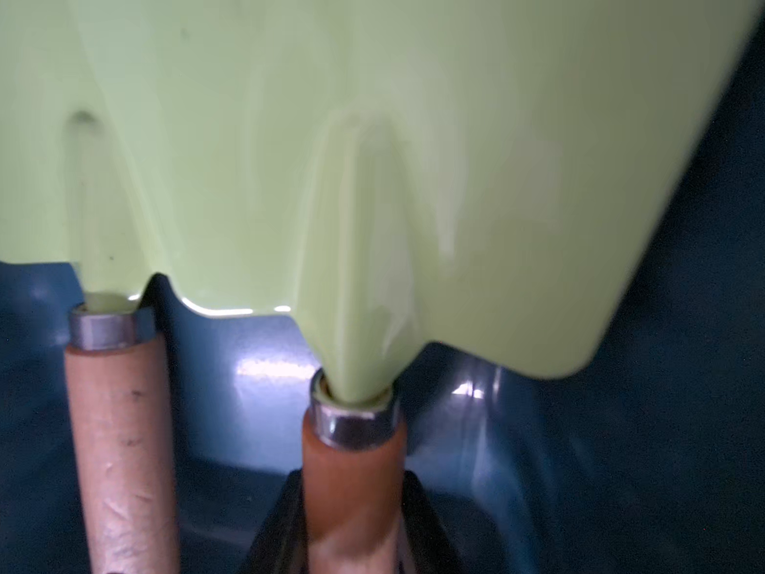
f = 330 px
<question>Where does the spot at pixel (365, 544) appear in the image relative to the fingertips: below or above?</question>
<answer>below</answer>
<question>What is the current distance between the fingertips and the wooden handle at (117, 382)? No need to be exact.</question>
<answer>7 cm</answer>
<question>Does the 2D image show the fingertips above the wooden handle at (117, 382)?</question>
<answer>no</answer>
